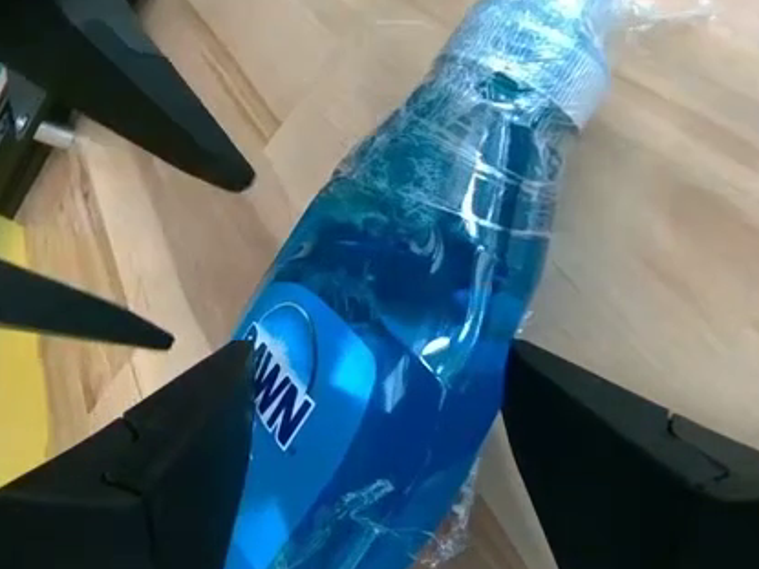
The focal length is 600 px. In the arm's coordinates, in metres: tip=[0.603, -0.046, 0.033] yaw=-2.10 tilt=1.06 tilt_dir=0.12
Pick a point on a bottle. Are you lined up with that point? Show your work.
Bottle: at (384, 313)
Spot straight below the gripper: (387, 363)
Error right in the picture ≈ 0.015 m
Error up in the picture ≈ 0.002 m
Picture right, in the arm's axes = (cos(yaw), sin(yaw)) = (cos(-2.10), sin(-2.10)) = (-0.505, -0.863)
Picture up, in the arm's axes = (-sin(yaw), cos(yaw)) = (0.863, -0.505)
Move = error right × picture right + error up × picture up = 0.015 × (-0.505, -0.863) + 0.002 × (0.863, -0.505) = (-0.006, -0.014) m
Goal = tip + move = (0.603, -0.046) + (-0.006, -0.014) = (0.597, -0.060) m
Length of the move = √((-0.006)² + (-0.014)²) = 0.015 m
Lined up (within 0.02 m)? 0.015 < 0.02, so yes
